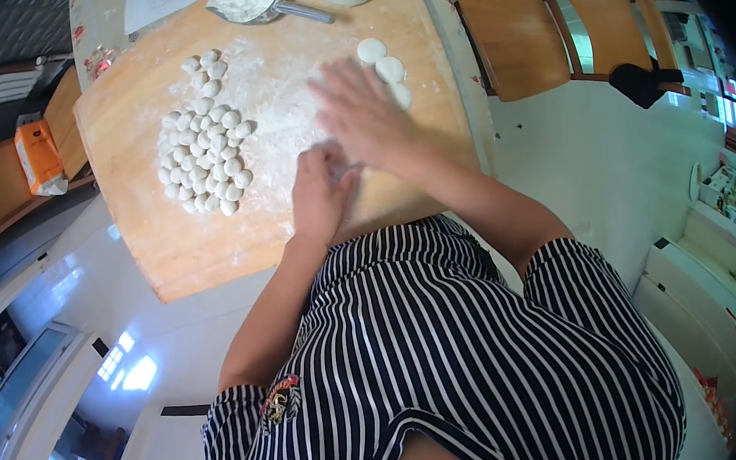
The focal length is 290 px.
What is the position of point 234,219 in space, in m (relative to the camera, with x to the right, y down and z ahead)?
(-0.227, -0.020, 0.449)

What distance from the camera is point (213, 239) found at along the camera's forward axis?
45.4cm

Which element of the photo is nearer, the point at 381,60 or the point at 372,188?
the point at 381,60

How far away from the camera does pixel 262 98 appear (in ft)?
1.28

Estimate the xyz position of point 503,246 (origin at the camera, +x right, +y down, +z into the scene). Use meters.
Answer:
(0.160, 0.017, 0.310)

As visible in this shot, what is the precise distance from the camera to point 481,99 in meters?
0.46

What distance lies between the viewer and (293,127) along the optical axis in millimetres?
416

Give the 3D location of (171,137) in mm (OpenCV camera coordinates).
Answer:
(-321, -165, 377)

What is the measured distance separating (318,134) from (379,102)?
0.12 m

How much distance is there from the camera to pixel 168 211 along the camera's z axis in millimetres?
429

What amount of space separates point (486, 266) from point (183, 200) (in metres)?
0.50

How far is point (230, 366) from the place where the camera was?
279mm

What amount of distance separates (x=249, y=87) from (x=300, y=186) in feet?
0.62

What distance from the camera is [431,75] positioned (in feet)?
1.33

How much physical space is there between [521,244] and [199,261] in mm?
522

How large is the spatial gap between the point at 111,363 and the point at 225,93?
6013 mm

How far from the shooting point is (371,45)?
374mm

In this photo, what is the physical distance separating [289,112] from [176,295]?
439 mm

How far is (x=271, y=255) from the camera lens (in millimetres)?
496
